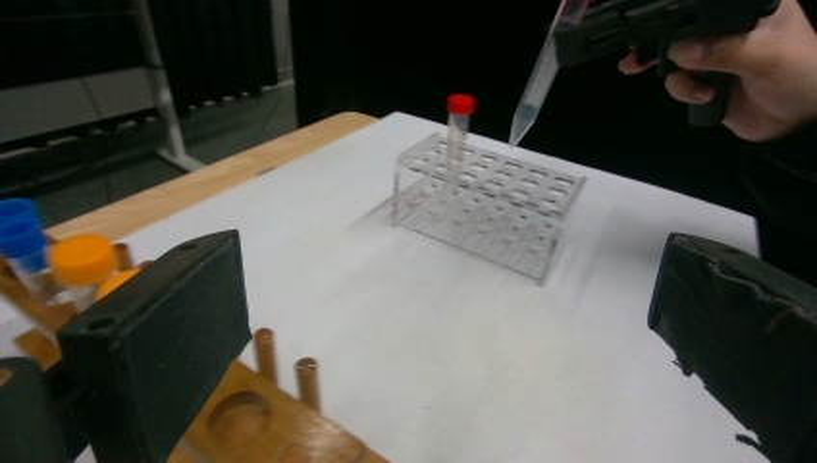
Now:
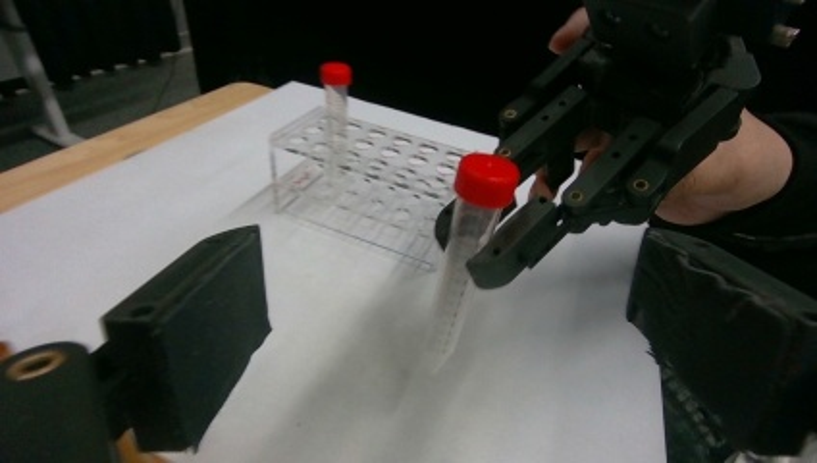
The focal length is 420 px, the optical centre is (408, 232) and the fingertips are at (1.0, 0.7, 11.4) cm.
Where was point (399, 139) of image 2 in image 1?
[510, 165]
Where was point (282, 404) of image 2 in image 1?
[410, 389]
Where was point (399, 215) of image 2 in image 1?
[509, 231]
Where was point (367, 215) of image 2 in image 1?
[478, 230]
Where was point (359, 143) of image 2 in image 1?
[474, 166]
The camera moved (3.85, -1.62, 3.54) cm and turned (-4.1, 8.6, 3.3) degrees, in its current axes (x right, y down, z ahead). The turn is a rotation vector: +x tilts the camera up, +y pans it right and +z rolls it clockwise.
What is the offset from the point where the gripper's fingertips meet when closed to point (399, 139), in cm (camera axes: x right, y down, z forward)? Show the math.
Match in image 1: (510, 165)
Lens distortion: small
Corrected for the turn = (510, 165) rotated by (4.1, -8.6, -3.3) degrees = (441, 132)
Parallax in x = 441 - 399 = 42 px
Pixels from centre = 441 - 408 = 33 px
Depth = (focal length * move right - pixels from centre * move ahead) / parallax = (420 * 3.85 - 33 * 3.54) / 42 = (1617 - 116.82) / 42 = 1500.18 / 42 = 35.7 cm
Right of the camera = (x - centre x) * depth / focal length = (399 - 408) * 35.7 / 420 = -0.8 cm
Down from the camera = (y - centre y) * depth / focal length = (139 - 232) * 35.7 / 420 = -7.9 cm
From the fingertips = (right, down, depth) - fingertips = (-0.8, -7.9, 35.7) - (1.0, 0.7, 11.4) = (-1.8, -8.6, 24.3) cm
Would closing now pinch that exact spot? no
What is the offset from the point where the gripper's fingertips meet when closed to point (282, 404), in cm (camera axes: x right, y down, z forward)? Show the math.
Match in image 1: (410, 389)
Lens distortion: small
Corrected for the turn = (410, 389) rotated by (4.1, -8.6, -3.3) degrees = (355, 358)
Parallax in x = 355 - 282 = 73 px
Pixels from centre = 355 - 408 = -53 px
Depth = (focal length * move right - pixels from centre * move ahead) / parallax = (420 * 3.85 - (-53) * 3.54) / 73 = (1617 - (-187.62)) / 73 = 1804.62 / 73 = 24.7 cm
Right of the camera = (x - centre x) * depth / focal length = (282 - 408) * 24.7 / 420 = -7.4 cm
Down from the camera = (y - centre y) * depth / focal length = (404 - 232) * 24.7 / 420 = 10.1 cm
From the fingertips = (right, down, depth) - fingertips = (-7.4, 10.1, 24.7) - (1.0, 0.7, 11.4) = (-8.4, 9.4, 13.3) cm
Would closing now pinch that exact spot? no
